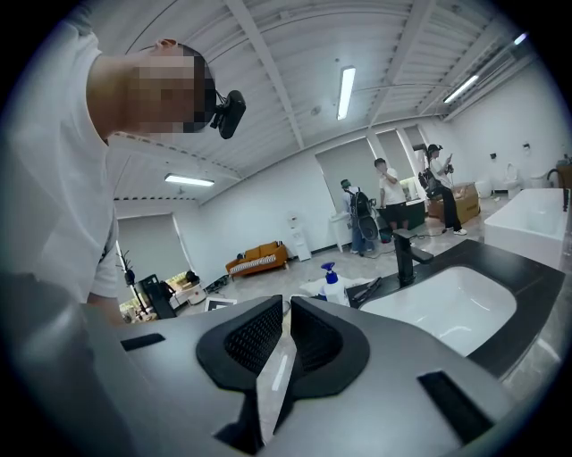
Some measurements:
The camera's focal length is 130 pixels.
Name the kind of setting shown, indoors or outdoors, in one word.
Indoors
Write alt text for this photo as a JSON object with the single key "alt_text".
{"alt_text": "Fisheye view from a gripper beside a white sink with a black faucet, with several people and an orange sofa in a large white room."}
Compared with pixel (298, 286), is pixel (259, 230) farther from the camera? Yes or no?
yes
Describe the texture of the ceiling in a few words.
White, ribbed panels with beams
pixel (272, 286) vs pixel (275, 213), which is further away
pixel (275, 213)
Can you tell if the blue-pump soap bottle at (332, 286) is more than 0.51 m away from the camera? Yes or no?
no
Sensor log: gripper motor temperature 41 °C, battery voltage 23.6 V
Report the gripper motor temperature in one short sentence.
The gripper motor temperature is 41 °C.
